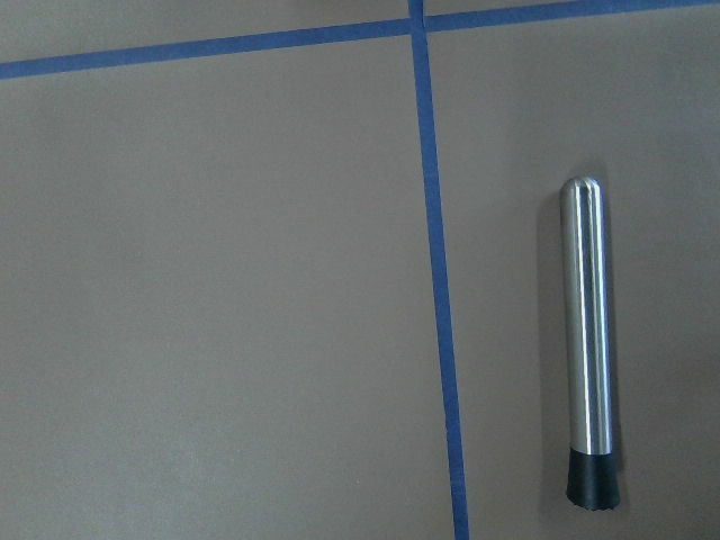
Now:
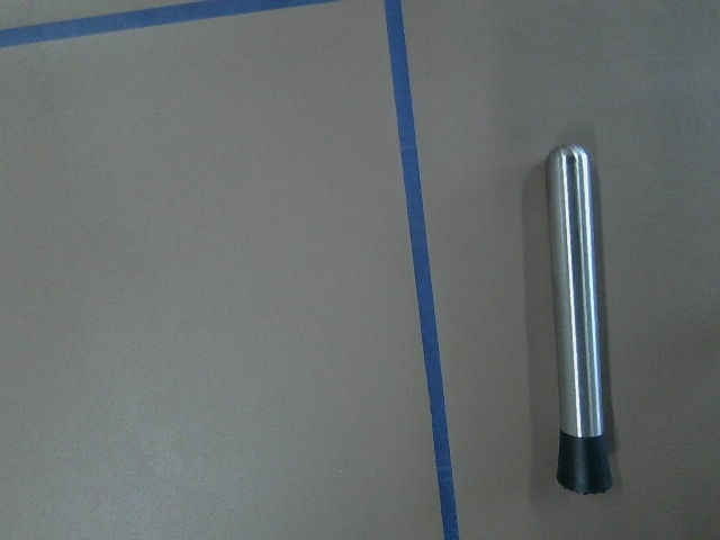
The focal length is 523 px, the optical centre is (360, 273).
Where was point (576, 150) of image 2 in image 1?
[589, 181]
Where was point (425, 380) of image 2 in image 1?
[441, 396]
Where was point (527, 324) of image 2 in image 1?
[539, 344]
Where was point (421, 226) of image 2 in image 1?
[441, 249]
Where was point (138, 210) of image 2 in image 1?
[174, 227]
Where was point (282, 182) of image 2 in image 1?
[311, 204]
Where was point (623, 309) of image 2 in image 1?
[632, 333]
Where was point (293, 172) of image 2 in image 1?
[321, 195]
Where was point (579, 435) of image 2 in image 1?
[589, 453]
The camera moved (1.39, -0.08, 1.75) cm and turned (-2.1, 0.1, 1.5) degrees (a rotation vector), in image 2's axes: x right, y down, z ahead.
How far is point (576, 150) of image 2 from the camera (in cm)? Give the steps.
In image 1: (589, 181)
Lens distortion: small
Corrected for the turn = (589, 181) rotated by (2.1, -0.1, -1.5) degrees = (587, 155)
Shift in x = 587 - 576 = 11 px
Pixels from centre = 587 - 360 = 227 px
Depth = (focal length * move right - pixels from centre * move ahead) / shift = (523 * 1.39 - 227 * 1.75) / 11 = (726.97 - 397.25) / 11 = 329.72 / 11 = 30.0 cm
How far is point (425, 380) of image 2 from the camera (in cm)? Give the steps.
In image 1: (441, 396)
Lens distortion: small
Corrected for the turn = (441, 396) rotated by (2.1, -0.1, -1.5) degrees = (442, 374)
Shift in x = 442 - 425 = 17 px
Pixels from centre = 442 - 360 = 82 px
Depth = (focal length * move right - pixels from centre * move ahead) / shift = (523 * 1.39 - 82 * 1.75) / 17 = (726.97 - 143.5) / 17 = 583.47 / 17 = 34.3 cm
